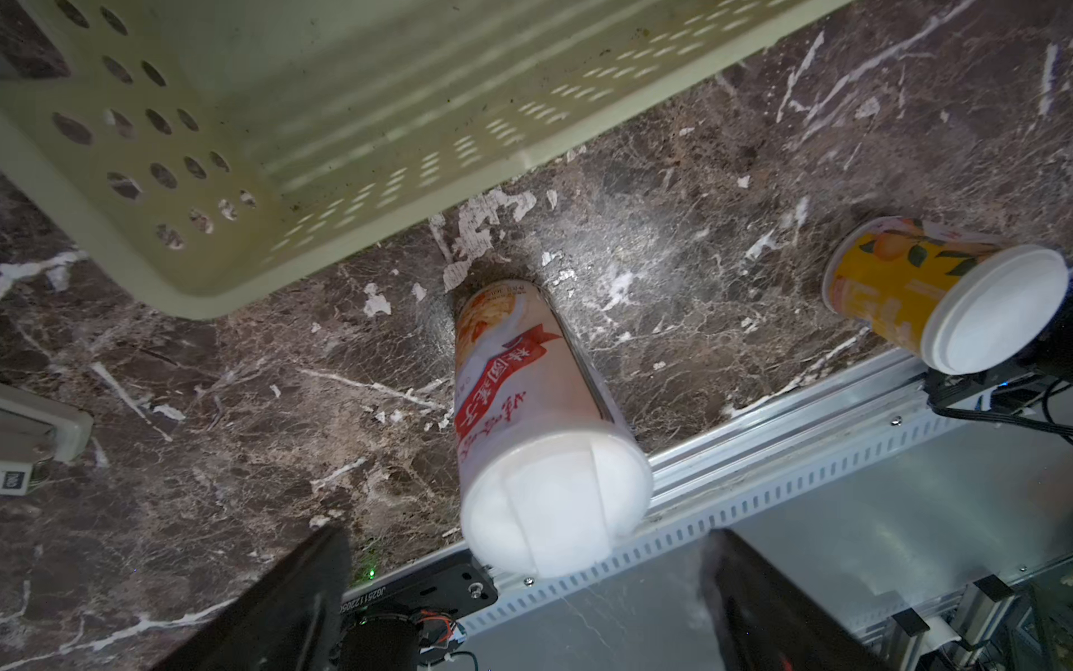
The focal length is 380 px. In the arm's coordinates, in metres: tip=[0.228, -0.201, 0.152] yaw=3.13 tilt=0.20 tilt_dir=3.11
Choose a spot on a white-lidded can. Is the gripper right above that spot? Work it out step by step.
White-lidded can: at (553, 464)
Spot straight below the gripper: (510, 477)
Gap right in the image ≈ 0.013 m
Gap up in the image ≈ 0.003 m
Image right, in the arm's axes = (cos(yaw), sin(yaw)) = (cos(3.13), sin(3.13)) = (-1.000, 0.012)
Image up, in the arm's axes = (-sin(yaw), cos(yaw)) = (-0.012, -1.000)
Move = gap right × image right + gap up × image up = 0.013 × (-1.000, 0.012) + 0.003 × (-0.012, -1.000) = (-0.013, -0.003) m
Target = tip + move = (0.228, -0.201) + (-0.013, -0.003) = (0.215, -0.204) m
Distance to move = √((-0.013)² + (-0.003)²) = 0.013 m
Lined up (within 0.02 m)? 0.013 < 0.02, so yes
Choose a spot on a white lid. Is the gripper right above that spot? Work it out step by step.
White lid: at (556, 501)
Spot straight below the gripper: (510, 477)
Gap right in the image ≈ 0.014 m
Gap up in the image ≈ -0.010 m
Image right, in the arm's axes = (cos(yaw), sin(yaw)) = (cos(3.13), sin(3.13)) = (-1.000, 0.012)
Image up, in the arm's axes = (-sin(yaw), cos(yaw)) = (-0.012, -1.000)
Move = gap right × image right + gap up × image up = 0.014 × (-1.000, 0.012) + (-0.010) × (-0.012, -1.000) = (-0.014, 0.010) m
Target = tip + move = (0.228, -0.201) + (-0.014, 0.010) = (0.214, -0.191) m
Distance to move = √((-0.014)² + 0.010²) = 0.017 m
Lined up (within 0.02 m)? 0.017 < 0.02, so yes
